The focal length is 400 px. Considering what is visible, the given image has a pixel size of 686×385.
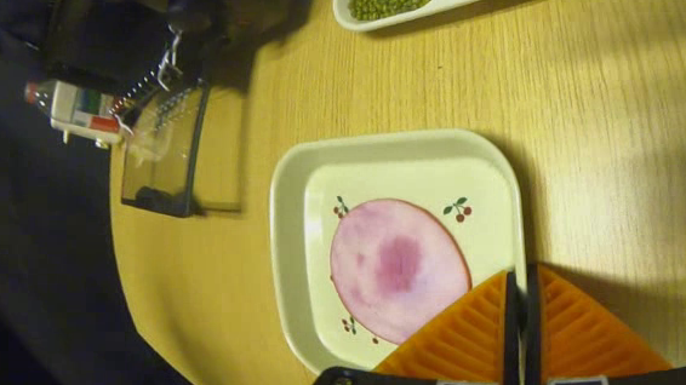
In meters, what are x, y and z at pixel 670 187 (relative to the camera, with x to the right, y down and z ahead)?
(0.114, 0.003, 0.101)

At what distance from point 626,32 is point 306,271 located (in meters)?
0.23

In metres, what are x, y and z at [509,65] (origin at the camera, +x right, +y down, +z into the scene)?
(0.071, -0.063, 0.149)

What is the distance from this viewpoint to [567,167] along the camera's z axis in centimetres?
13.2

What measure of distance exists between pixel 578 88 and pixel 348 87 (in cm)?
13.6

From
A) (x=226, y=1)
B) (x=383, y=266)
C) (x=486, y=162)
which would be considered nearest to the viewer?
(x=486, y=162)

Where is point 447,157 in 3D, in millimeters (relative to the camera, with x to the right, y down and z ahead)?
(47, -18, 169)

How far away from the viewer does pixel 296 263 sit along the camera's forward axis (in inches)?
9.69

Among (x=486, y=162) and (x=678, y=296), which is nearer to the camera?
(x=678, y=296)

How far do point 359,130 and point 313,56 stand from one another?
8.2 centimetres

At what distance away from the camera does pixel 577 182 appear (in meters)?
0.13

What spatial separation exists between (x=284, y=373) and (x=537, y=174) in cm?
28.0

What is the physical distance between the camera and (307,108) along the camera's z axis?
0.837ft

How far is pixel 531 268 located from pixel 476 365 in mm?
62

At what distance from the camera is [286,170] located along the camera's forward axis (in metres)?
0.24

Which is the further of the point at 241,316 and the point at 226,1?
the point at 241,316

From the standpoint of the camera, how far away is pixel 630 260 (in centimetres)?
11.4

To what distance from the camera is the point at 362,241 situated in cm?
20.8

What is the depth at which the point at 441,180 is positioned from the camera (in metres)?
0.17

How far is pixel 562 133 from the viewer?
13.3 centimetres

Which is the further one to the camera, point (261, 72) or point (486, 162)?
point (261, 72)

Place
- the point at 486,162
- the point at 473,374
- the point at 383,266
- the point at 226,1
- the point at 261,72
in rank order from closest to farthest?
the point at 473,374
the point at 486,162
the point at 383,266
the point at 226,1
the point at 261,72

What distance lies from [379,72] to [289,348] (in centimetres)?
23.9
